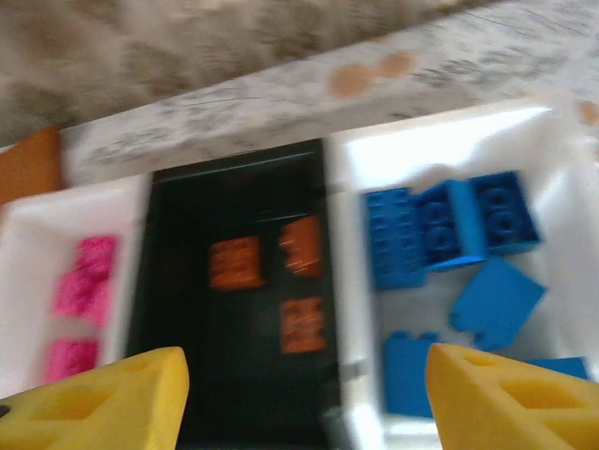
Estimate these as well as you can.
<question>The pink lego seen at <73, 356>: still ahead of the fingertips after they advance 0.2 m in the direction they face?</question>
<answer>No.</answer>
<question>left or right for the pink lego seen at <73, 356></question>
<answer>left</answer>
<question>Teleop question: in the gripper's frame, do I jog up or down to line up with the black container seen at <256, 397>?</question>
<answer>You'd move down.</answer>
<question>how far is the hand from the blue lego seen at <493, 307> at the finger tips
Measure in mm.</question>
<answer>About 140 mm straight-line.</answer>
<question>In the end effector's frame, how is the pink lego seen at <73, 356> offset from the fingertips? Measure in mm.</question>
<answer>Shift 164 mm to the left, 124 mm down and 127 mm forward.</answer>
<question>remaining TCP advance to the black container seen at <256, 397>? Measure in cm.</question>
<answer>About 9.8 cm.</answer>
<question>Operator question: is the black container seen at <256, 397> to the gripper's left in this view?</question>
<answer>Yes.</answer>
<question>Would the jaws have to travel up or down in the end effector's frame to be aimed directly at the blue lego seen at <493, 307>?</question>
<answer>Go down.</answer>
